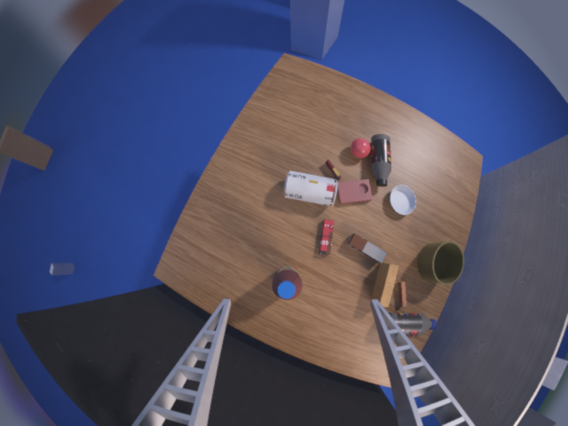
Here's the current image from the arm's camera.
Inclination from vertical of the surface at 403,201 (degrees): 90
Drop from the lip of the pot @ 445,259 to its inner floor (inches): 2.9
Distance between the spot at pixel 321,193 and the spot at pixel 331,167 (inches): 3.7
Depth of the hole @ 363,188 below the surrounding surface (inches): 0.4
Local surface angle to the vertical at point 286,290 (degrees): 90
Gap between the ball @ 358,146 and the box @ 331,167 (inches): 2.6
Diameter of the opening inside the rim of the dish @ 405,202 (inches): 3.1
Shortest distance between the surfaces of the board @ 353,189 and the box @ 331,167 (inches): 0.3
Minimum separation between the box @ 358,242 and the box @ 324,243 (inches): 1.6
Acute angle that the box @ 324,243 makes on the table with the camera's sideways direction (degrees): 82
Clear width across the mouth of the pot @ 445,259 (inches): 4.1
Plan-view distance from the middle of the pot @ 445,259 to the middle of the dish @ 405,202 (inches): 7.9
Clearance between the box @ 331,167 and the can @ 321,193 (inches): 0.6
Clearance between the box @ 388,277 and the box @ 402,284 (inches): 1.6
